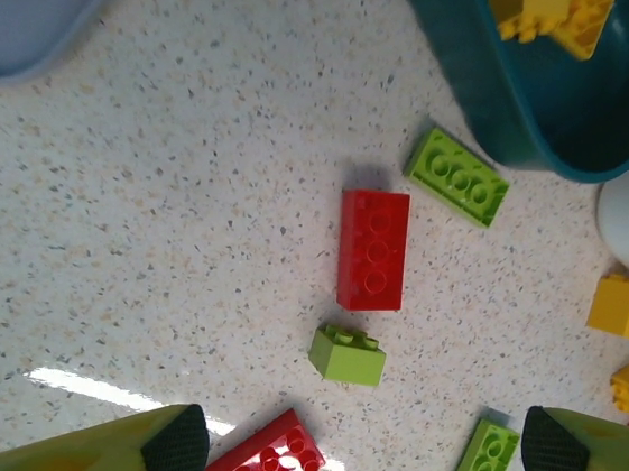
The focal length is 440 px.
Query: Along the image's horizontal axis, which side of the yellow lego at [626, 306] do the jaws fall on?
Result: left
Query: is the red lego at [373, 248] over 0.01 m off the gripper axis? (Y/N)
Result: Y
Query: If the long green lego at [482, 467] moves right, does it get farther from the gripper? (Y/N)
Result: Y
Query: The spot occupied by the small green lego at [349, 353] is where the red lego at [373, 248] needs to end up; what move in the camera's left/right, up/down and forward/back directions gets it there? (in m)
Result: left 0.01 m / down 0.05 m / back 0.01 m
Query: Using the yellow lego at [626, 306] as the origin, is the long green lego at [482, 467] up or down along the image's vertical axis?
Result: down
